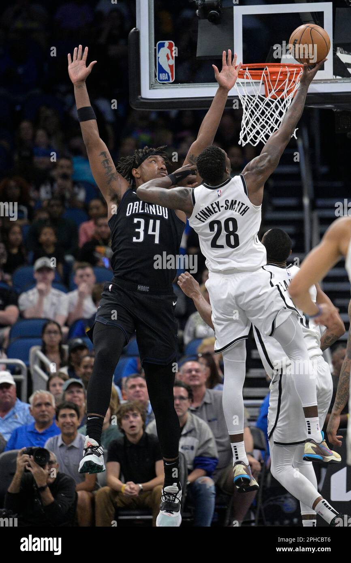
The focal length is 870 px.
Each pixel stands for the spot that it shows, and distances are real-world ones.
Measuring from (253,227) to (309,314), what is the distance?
1.74 metres

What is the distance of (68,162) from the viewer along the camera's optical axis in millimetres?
13469

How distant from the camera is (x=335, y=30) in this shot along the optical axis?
719 centimetres

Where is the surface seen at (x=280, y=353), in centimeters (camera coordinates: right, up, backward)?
(81, -55, -669)

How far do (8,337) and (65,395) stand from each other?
2.26m

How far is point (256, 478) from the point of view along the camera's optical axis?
8.63 metres

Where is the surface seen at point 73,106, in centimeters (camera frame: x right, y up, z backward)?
(-177, 305, -1516)

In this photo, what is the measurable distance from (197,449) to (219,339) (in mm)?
2564

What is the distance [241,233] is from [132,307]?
3.19 feet

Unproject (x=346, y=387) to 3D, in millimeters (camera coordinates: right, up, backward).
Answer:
(1333, -825, -6762)

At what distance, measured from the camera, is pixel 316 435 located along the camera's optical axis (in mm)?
6273

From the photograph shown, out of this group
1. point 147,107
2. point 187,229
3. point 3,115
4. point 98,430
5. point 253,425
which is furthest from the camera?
point 3,115

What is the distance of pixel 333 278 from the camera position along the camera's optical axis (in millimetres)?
12867

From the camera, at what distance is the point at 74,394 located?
9062 mm

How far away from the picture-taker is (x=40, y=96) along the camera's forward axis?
15.1 metres

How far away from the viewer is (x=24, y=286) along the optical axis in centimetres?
1183

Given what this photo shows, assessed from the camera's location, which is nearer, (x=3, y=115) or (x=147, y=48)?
(x=147, y=48)

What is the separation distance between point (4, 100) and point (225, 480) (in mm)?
9146

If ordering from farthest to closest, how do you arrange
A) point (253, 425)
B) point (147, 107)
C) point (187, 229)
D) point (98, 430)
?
1. point (187, 229)
2. point (253, 425)
3. point (147, 107)
4. point (98, 430)

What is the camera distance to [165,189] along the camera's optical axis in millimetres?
6305

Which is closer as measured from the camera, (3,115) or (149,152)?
(149,152)

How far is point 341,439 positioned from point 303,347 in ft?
7.99
